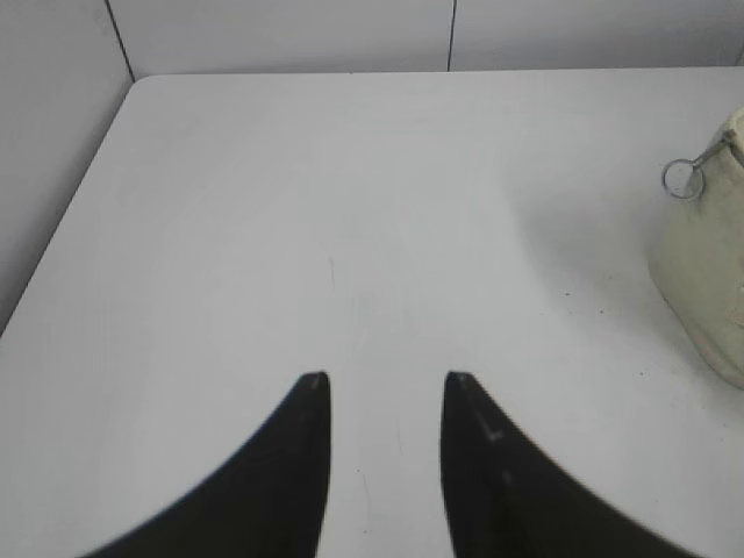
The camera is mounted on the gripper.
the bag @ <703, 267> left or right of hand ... Right
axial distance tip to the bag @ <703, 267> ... 10 in
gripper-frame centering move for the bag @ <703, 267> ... Right: 9 in and down: 3 in
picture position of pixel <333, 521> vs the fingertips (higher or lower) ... Lower
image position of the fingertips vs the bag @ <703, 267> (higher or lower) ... Lower
